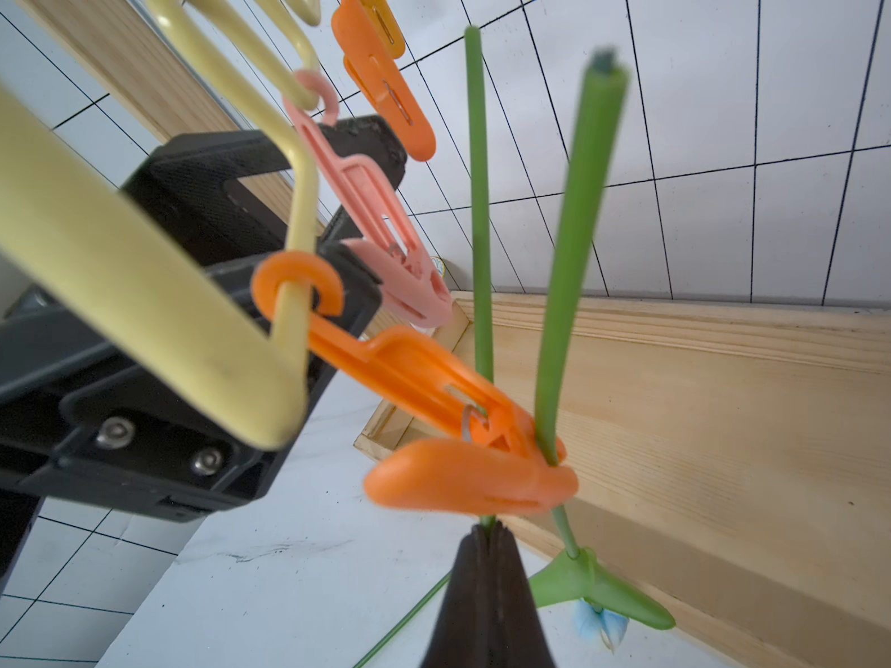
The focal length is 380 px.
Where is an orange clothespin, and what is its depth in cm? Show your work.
Position in the image: (410, 122)
Edges: (363, 93), (400, 72)
Size in the image = sqrt((400 - 363)^2 + (93 - 72)^2) = 43 px
True size: about 1.3 cm
Distance = focal length * true size / size in the image = 380 * 1.3 / 43 = 11.5 cm
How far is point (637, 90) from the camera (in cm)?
31.0
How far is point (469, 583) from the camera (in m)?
0.07
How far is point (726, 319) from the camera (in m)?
0.33
